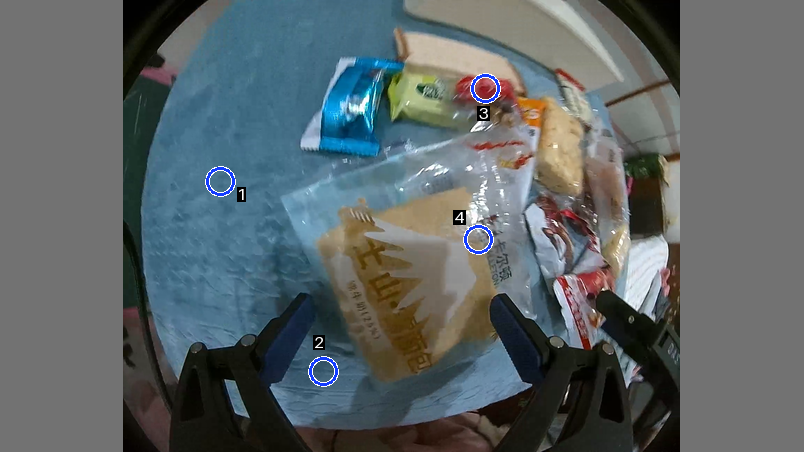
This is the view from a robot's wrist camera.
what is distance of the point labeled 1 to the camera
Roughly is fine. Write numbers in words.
twelve centimetres
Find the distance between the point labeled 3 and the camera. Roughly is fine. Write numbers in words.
thirteen centimetres
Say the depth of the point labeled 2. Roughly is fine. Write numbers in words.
fourteen centimetres
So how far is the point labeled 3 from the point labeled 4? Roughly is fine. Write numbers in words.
twelve centimetres
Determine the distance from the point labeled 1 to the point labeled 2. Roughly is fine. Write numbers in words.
seventeen centimetres
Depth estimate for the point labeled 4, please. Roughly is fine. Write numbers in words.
thirteen centimetres
